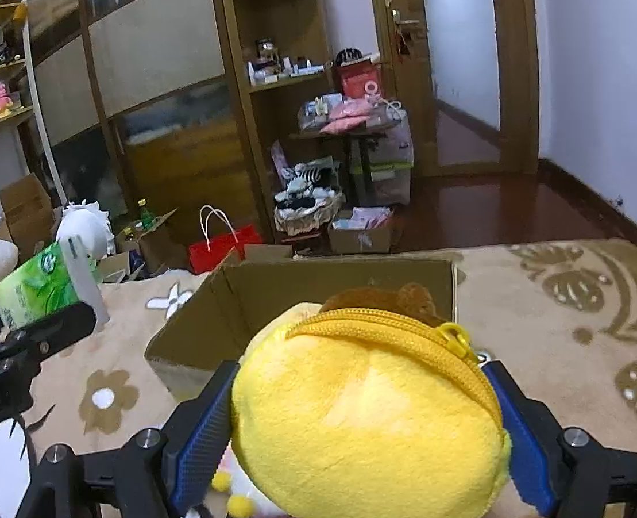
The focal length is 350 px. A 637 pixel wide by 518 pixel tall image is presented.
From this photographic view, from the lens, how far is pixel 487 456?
0.070 meters

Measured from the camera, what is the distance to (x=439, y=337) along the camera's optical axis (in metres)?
0.089

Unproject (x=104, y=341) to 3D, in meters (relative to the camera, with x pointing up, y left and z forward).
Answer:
(-0.126, 0.350, 0.486)

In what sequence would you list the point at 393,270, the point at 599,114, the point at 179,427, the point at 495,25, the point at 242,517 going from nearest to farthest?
the point at 179,427 → the point at 242,517 → the point at 393,270 → the point at 599,114 → the point at 495,25

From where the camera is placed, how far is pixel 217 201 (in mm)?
1568

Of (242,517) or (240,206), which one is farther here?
(240,206)

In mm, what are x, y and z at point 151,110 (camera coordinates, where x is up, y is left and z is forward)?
(679, 783, 1402)

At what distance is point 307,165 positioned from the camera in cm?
150.2

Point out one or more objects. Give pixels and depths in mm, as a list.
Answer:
- yellow plush pouch [370, 430]: 77 mm
- blanket [622, 350]: 256 mm

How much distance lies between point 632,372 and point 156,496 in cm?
38.4

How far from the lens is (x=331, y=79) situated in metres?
1.423

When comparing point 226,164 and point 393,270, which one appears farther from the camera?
point 226,164

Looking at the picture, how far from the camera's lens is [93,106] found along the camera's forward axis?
4.268 ft

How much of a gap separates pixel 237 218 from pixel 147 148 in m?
0.570

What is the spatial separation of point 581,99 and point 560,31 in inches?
16.19

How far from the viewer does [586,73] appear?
113.1 cm

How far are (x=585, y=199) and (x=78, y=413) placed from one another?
2002 millimetres

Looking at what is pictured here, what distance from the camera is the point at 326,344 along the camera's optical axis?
0.090 m
